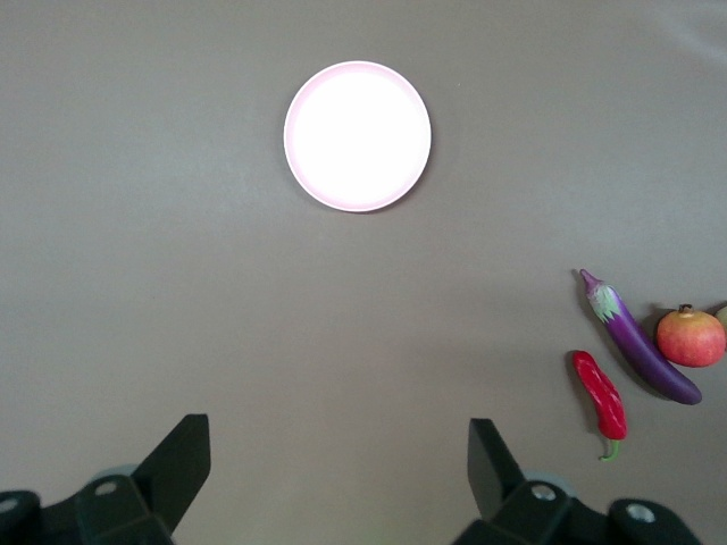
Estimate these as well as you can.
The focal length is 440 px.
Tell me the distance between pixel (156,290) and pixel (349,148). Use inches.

13.9 in

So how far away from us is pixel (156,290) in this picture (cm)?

65.4 cm

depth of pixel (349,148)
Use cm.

61.2 cm

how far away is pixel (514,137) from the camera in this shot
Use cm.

61.2 cm

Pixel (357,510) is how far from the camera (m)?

0.679 m

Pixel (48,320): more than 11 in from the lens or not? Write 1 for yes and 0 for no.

1

